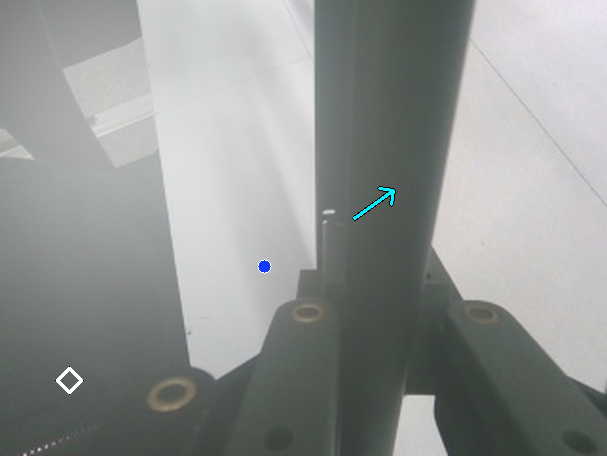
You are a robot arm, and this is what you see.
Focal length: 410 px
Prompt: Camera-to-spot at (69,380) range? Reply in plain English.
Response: The depth is 192mm.

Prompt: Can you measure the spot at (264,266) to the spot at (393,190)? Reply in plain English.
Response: Roughly 155mm.

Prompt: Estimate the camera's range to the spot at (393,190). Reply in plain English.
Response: Close to 55mm.

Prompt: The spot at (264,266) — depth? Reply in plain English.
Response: Its depth is about 204mm.

